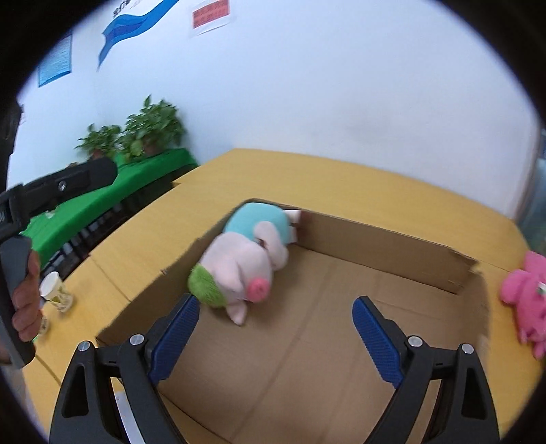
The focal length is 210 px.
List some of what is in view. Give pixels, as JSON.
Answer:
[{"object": "cardboard box", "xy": [385, 244]}]

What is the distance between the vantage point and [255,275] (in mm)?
261

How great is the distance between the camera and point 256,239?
27.8cm

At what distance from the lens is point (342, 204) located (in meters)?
0.514

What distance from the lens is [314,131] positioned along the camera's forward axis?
781mm

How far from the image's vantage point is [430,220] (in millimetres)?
454

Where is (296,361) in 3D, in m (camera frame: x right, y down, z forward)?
(0.028, 0.154, 0.224)

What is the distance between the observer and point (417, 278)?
1.002 ft

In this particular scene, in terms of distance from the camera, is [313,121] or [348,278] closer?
[348,278]

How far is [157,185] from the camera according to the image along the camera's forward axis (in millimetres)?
1150

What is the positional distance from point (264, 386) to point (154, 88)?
1.513m

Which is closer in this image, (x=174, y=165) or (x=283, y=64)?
(x=283, y=64)

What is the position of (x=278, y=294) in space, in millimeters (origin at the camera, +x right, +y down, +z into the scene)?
(7, 87, 306)

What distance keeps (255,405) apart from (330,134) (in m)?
0.872

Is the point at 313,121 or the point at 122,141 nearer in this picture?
the point at 313,121

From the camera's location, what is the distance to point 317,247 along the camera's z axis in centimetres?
37.2

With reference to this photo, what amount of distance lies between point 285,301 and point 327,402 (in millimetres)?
158

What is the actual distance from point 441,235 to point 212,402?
57.4 centimetres
